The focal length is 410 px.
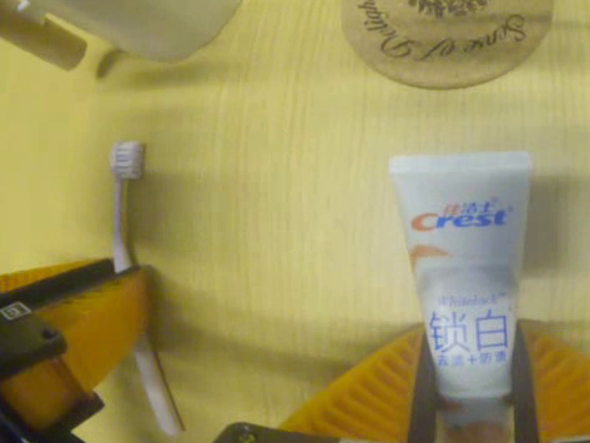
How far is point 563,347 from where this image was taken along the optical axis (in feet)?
0.345

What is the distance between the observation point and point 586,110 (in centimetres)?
11.1

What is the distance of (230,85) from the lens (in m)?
0.176

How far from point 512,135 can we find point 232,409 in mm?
195

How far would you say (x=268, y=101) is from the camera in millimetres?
167

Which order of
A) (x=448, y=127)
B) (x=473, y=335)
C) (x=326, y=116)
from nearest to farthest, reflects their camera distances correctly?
(x=473, y=335) < (x=448, y=127) < (x=326, y=116)

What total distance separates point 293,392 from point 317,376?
0.017 metres

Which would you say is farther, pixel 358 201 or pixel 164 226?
pixel 164 226

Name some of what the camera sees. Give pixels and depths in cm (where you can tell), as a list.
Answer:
- toothpaste (464, 237)
- coaster (448, 5): 13.1 cm

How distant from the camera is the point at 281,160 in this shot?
0.538 feet

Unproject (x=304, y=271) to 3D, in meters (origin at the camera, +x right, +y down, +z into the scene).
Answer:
(0.003, 0.022, 0.161)

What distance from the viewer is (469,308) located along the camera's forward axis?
105 millimetres

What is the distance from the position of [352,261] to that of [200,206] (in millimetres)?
76

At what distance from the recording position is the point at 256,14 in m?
0.172

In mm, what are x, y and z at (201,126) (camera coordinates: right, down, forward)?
(-47, -47, 183)

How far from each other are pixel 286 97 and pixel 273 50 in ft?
0.092

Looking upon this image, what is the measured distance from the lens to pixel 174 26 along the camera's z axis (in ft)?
0.523

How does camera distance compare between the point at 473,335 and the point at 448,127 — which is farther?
the point at 448,127
